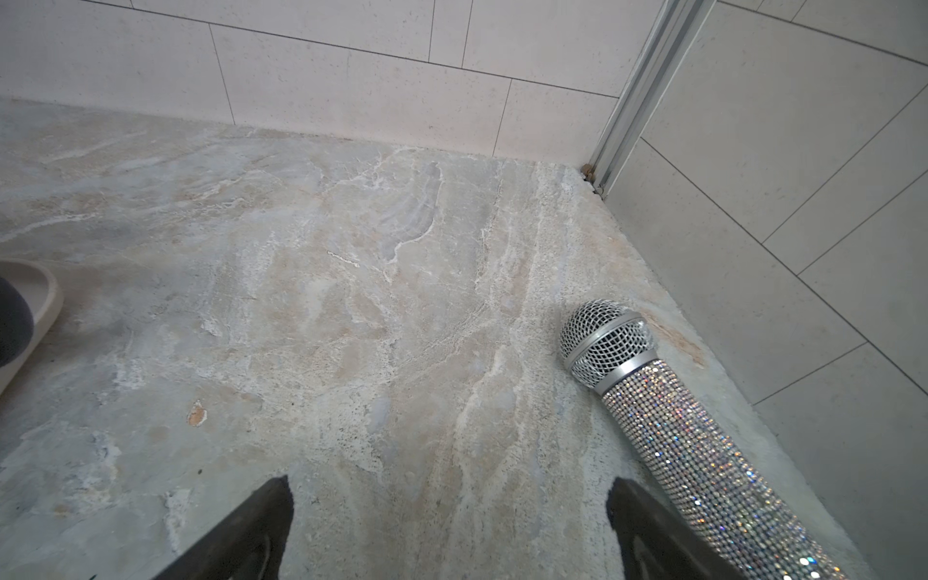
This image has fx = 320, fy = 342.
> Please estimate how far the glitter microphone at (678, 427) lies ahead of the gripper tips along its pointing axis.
5.8 cm
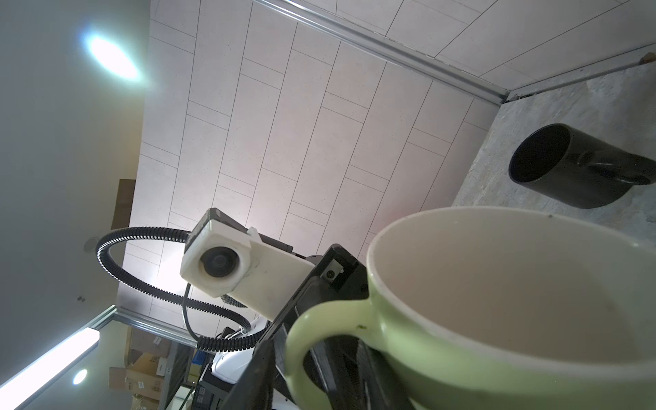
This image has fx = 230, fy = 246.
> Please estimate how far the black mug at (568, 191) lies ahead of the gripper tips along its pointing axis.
23.2 cm
